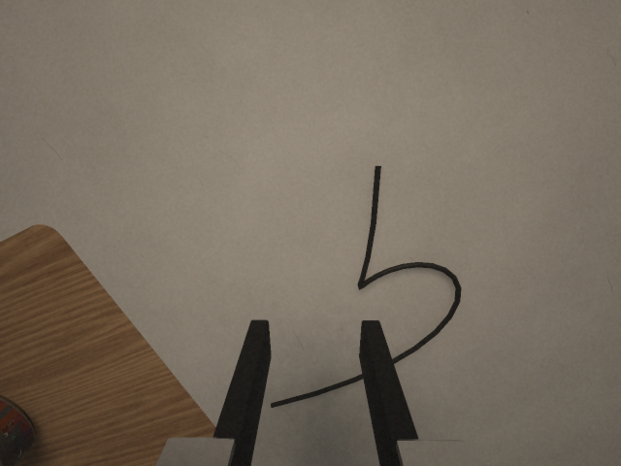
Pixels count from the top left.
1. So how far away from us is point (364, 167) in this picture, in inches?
6.3in
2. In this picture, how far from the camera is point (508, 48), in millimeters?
138mm
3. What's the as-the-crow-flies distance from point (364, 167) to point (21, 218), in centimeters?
21.7cm
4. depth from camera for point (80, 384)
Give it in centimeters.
22.8cm
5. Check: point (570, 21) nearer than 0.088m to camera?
nope
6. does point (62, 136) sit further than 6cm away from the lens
yep
